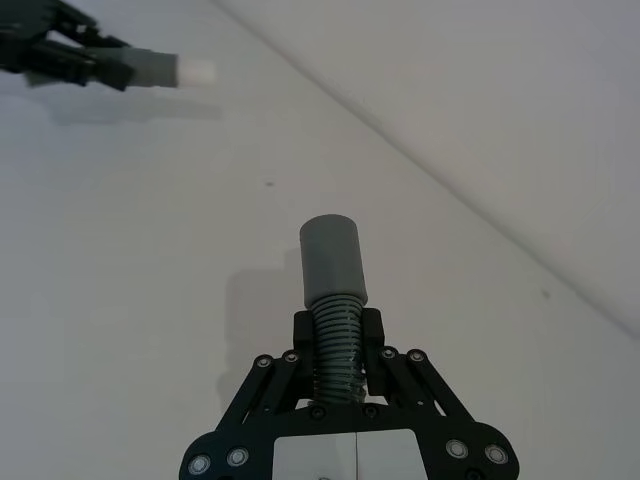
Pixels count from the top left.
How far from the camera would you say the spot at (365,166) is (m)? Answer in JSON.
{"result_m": 0.366}

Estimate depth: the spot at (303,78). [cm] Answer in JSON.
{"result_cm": 41.5}

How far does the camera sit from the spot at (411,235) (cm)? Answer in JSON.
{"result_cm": 33.9}

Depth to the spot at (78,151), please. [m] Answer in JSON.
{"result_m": 0.291}

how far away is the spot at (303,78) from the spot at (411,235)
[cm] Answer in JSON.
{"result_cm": 20.8}

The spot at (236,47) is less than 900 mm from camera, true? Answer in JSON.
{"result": true}

